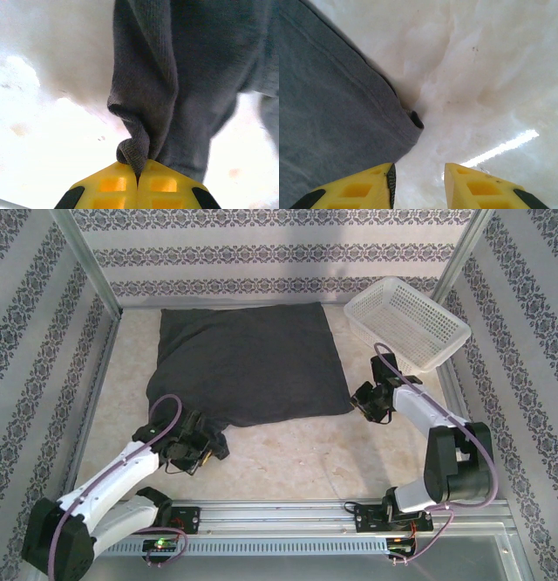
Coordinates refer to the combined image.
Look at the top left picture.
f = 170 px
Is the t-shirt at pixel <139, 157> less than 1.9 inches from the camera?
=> No.
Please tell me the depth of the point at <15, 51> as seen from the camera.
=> About 3.3 inches.
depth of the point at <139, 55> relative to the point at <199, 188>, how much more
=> Approximately 1.3 inches.
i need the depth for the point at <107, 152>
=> The depth is 5.4 inches.
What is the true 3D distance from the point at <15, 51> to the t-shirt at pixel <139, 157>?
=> Straight line: 3.2 inches.
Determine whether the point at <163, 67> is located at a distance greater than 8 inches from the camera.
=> No.
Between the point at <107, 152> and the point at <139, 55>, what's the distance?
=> About 3.2 inches, straight-line.
